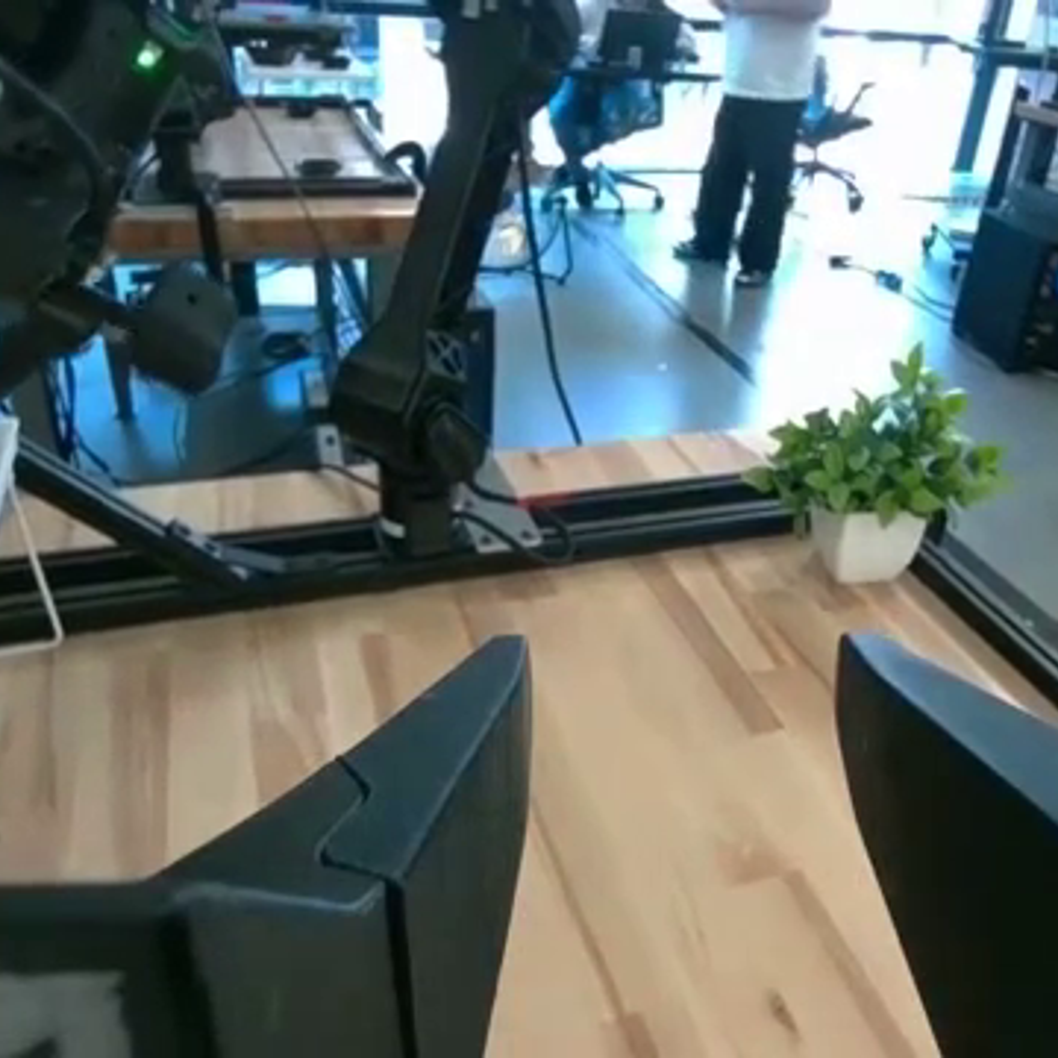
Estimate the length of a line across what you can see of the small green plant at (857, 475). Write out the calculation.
True size ~ 13.1 cm
Edges: (793, 513), (956, 419)
Size in the image = sqrt((956 - 793)**2 + (513 - 419)**2) = 188 px
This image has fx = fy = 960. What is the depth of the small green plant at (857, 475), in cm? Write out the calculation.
Distance = focal length * true size / size in the image = 960 * 13.1 / 188 = 66.9 cm
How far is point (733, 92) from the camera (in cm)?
382.9
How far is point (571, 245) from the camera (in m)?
4.441
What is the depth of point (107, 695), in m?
0.568
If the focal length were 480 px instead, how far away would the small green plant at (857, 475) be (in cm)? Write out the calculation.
Distance = focal length * true size / size in the image = 480 * 13.1 / 188 = 33.4 cm
